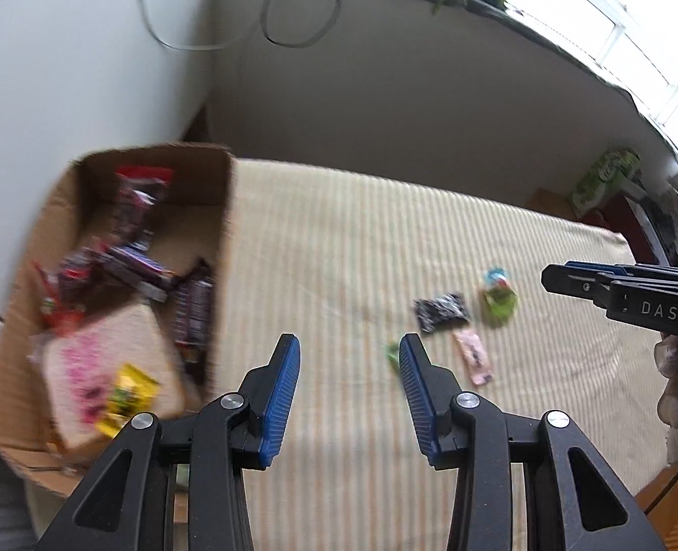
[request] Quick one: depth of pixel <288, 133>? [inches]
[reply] 25.9
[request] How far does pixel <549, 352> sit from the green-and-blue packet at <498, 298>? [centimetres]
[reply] 8.4
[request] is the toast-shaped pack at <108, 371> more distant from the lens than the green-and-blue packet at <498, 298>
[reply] no
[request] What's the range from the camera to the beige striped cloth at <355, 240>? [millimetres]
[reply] 261
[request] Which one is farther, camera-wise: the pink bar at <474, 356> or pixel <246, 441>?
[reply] pink bar at <474, 356>
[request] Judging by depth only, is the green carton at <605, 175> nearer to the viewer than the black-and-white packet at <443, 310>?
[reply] no
